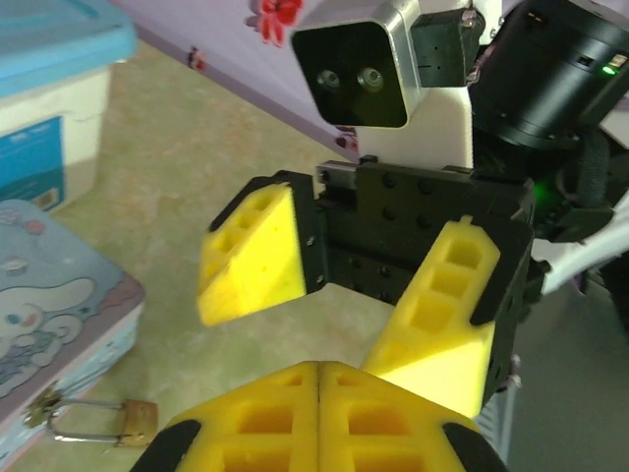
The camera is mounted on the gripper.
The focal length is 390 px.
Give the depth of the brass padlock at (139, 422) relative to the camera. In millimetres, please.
269
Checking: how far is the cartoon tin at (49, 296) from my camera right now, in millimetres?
248
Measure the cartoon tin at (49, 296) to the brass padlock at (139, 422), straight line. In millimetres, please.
106
